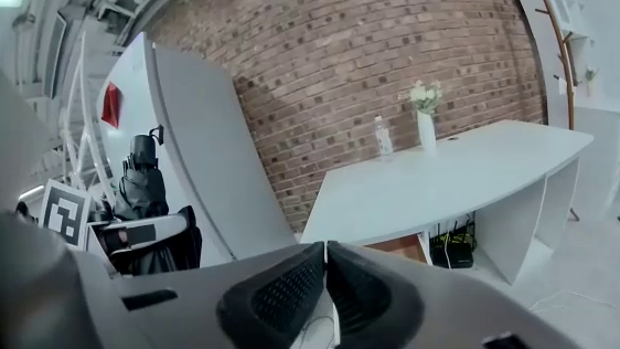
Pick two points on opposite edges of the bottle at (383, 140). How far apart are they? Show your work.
Real span ~ 19.1 cm
Edges: (378, 115), (387, 155)
Span in the image = sqrt((387 - 378)**2 + (155 - 115)**2) = 41 px
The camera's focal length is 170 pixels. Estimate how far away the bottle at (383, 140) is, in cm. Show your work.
Distance = focal length * real span / span in the image = 170 * 19.1 / 41 = 79.2 cm
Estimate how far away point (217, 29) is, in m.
0.770
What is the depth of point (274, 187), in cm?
100.9
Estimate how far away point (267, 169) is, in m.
0.980
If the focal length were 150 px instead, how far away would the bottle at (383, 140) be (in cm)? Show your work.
Distance = focal length * real span / span in the image = 150 * 19.1 / 41 = 69.9 cm
